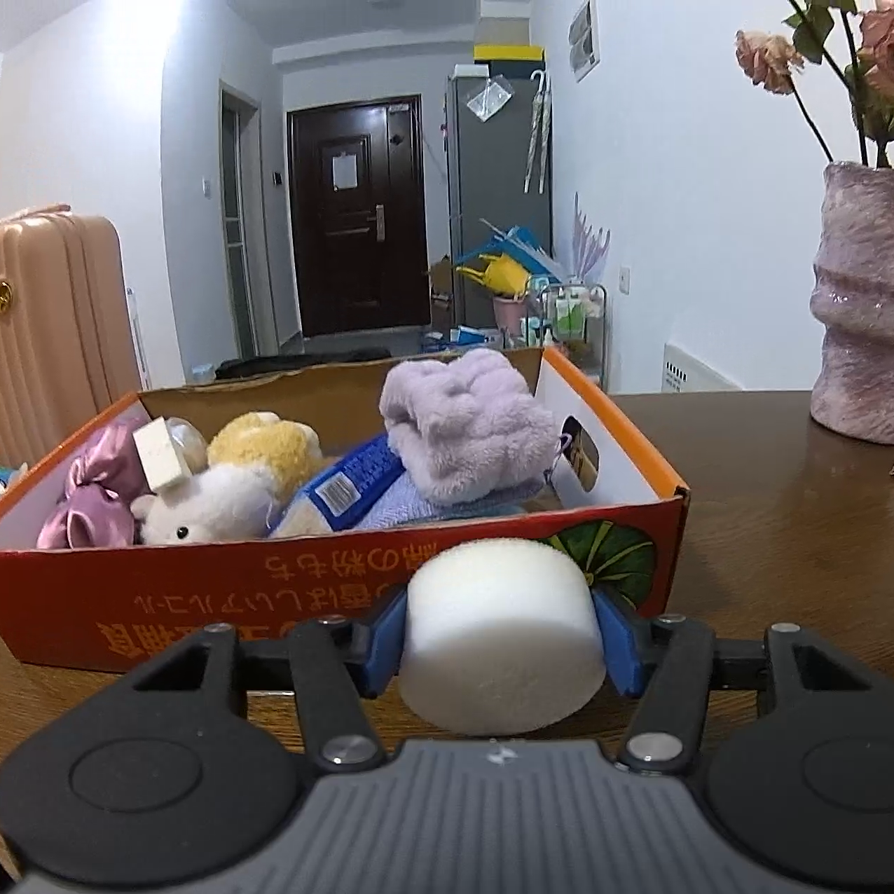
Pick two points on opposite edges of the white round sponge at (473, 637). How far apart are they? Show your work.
Real size: about 4.6 cm
Opposite edges: (405, 640), (599, 633)
Apparent size = sqrt((599 - 405)^2 + (640 - 633)^2) = 194 px
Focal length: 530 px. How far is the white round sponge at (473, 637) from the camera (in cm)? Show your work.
Depth = focal length * real size / apparent size = 530 * 4.6 / 194 = 12.6 cm
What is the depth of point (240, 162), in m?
2.987
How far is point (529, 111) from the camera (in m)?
2.366
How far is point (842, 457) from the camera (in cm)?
36.1
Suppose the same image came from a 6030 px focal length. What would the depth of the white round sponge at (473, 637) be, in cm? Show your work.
Depth = focal length * real size / apparent size = 6030 * 4.6 / 194 = 143.0 cm
